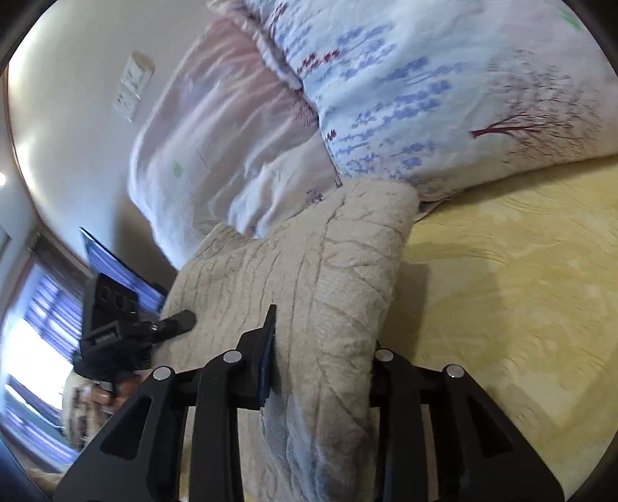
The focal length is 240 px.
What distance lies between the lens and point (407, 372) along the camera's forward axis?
6.9 centimetres

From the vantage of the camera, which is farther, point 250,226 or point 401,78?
point 250,226

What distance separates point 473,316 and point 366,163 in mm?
164

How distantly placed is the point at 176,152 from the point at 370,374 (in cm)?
39.3

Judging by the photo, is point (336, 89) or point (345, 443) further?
point (336, 89)

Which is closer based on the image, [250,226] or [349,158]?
[349,158]

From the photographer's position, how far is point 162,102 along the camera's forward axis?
0.269 m

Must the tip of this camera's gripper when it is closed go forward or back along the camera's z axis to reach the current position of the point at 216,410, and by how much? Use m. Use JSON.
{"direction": "back", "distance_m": 0.076}

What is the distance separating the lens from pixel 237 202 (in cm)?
34.9

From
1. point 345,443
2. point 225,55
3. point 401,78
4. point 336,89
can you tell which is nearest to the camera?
point 345,443

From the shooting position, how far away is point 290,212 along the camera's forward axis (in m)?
0.306

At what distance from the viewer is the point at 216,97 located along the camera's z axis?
25.6 cm

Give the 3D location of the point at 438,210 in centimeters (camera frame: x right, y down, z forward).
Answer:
(11.3, -3.5, 18.3)

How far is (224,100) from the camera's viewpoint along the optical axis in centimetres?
25.4

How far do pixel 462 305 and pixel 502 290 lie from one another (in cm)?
2.9

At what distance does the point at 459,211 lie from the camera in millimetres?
164

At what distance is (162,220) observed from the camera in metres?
0.414

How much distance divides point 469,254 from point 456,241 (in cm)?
1.7

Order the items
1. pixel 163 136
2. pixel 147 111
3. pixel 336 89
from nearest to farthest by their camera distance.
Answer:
pixel 336 89
pixel 163 136
pixel 147 111

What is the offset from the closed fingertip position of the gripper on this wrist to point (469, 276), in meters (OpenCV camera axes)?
(0.106, -0.019, 0.002)

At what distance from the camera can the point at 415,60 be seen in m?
0.125

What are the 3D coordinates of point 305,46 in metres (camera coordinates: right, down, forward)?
(-0.004, -0.216, 0.182)

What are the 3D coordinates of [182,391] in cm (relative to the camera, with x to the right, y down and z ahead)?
(-4.4, 4.9, 6.4)

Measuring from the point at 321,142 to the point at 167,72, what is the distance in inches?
14.83

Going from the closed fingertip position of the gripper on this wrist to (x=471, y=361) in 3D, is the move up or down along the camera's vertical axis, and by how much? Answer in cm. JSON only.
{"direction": "down", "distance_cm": 2.6}

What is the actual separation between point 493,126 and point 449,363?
0.563 ft

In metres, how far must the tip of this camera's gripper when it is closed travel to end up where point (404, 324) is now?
0.070
